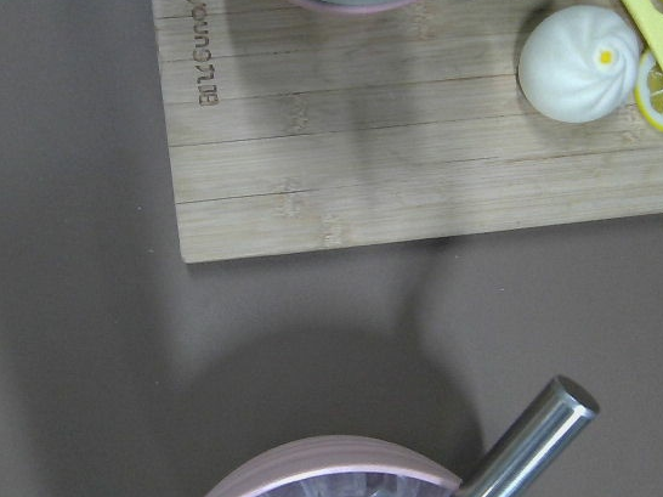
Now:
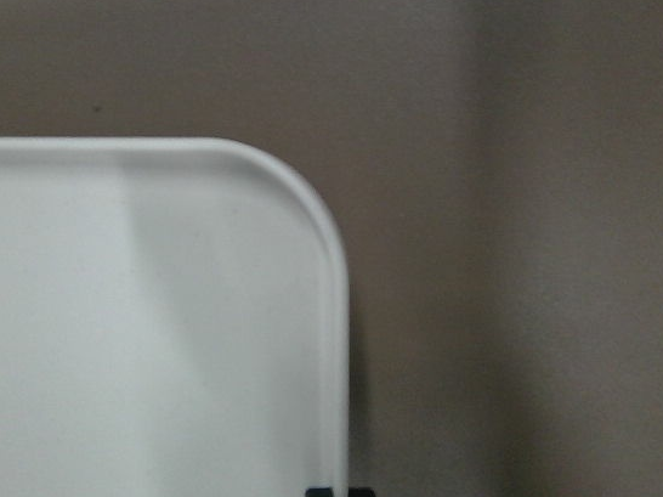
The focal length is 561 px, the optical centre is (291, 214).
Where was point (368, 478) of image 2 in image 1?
out of view
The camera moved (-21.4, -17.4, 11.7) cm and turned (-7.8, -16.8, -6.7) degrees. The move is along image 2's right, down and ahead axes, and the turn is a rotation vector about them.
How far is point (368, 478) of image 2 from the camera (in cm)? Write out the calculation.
Match in image 1: out of view, so can't triangulate
Depth by eye ≈ 25.8 cm
